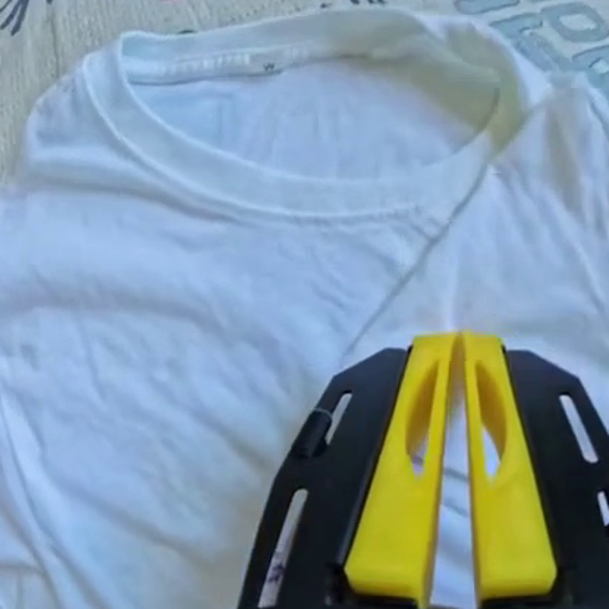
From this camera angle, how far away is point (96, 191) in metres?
0.209

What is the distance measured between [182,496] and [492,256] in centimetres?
18.5

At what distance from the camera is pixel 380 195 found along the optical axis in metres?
0.192

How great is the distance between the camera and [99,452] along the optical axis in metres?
0.184

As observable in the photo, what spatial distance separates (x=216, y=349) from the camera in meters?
0.185

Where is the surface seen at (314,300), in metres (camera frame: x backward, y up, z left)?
(-0.184, 0.002, -0.004)

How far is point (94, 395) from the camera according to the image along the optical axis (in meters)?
0.190

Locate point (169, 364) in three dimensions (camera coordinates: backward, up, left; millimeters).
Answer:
(-187, -26, 62)

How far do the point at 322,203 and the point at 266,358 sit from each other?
0.246ft

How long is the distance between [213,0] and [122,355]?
21.7cm

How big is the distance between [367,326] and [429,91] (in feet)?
0.439

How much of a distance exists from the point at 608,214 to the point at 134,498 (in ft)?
0.931

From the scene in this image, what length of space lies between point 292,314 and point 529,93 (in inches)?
7.24

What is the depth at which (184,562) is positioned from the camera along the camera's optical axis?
17.2cm

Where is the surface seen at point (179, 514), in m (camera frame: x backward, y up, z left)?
(-0.176, -0.092, 0.063)

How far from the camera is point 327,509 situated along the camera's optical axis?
72mm

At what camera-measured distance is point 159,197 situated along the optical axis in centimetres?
20.4

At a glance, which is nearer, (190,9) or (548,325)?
(548,325)

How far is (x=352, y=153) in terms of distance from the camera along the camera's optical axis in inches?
7.80
